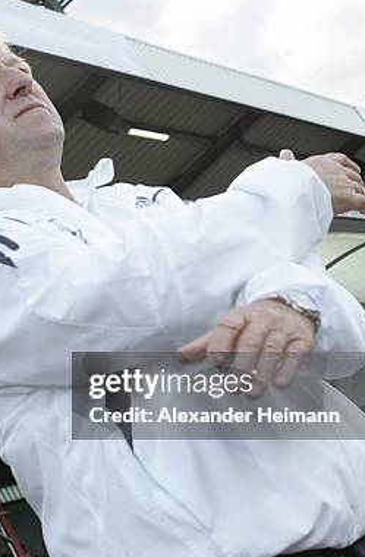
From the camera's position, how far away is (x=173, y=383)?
5.03 feet

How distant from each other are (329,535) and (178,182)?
15.5m

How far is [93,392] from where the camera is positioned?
1.51 m

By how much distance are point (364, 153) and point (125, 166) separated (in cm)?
501

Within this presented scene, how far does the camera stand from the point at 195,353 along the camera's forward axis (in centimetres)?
134

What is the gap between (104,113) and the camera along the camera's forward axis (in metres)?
13.4

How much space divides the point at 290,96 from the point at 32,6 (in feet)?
17.8

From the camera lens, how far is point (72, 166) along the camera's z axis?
14972mm

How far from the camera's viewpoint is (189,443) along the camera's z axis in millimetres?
1483

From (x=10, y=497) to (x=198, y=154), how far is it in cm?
2069

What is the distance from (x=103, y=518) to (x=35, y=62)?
1071 cm

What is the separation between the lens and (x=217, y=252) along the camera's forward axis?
1.47m

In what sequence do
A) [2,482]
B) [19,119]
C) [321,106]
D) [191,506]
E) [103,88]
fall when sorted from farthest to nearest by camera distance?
[2,482] > [321,106] > [103,88] > [19,119] > [191,506]

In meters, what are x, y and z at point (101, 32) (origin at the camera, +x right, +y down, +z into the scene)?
(-0.91, -2.77, 11.53)

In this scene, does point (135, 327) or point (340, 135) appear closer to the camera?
point (135, 327)

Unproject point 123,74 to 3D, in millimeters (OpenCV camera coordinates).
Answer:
(-643, -2244, 11232)

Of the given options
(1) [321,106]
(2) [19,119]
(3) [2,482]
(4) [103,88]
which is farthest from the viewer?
(3) [2,482]

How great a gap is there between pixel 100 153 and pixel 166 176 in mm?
2100

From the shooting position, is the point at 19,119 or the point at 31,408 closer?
the point at 31,408

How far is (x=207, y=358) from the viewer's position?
52.8 inches

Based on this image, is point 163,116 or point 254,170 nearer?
point 254,170

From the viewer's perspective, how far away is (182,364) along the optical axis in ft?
4.71

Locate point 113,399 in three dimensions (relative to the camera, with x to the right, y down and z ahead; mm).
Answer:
(-102, 178, 1523)
